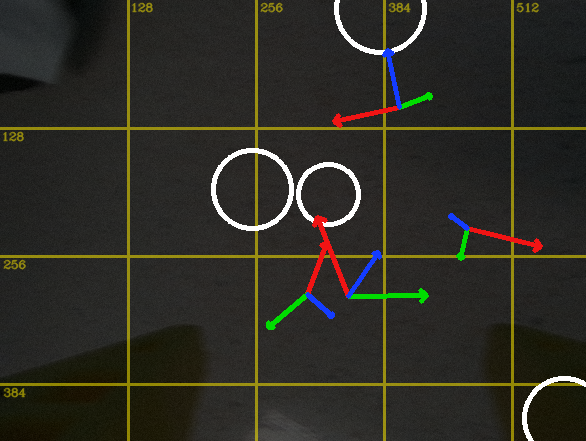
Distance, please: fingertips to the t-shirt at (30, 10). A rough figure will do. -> 398 mm.
